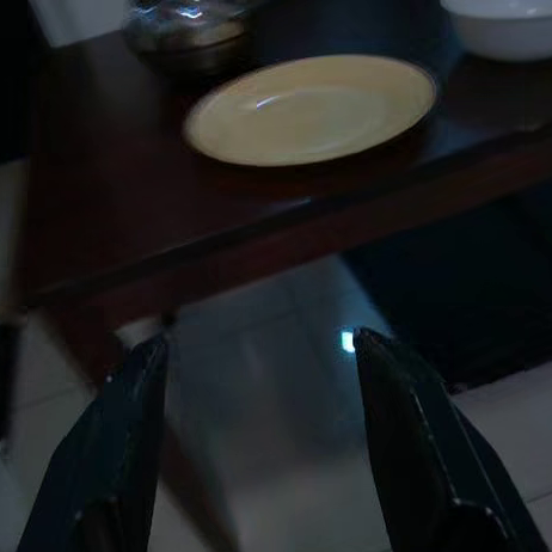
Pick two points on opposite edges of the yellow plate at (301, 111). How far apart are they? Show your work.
Physical size: about 22.0 cm
Endpoints: (185, 135), (434, 85)
Apparent size = sqrt((434 - 185)^2 + (135 - 85)^2) = 254 px
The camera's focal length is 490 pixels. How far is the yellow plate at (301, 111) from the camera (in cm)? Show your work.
Distance from the camera = focal length * physical size / apparent size = 490 * 22.0 / 254 = 42.4 cm
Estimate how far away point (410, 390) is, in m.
0.081
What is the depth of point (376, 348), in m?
0.097
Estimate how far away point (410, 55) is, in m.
0.504
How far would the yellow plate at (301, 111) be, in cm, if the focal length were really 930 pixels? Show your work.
Distance from the camera = focal length * physical size / apparent size = 930 * 22.0 / 254 = 80.6 cm
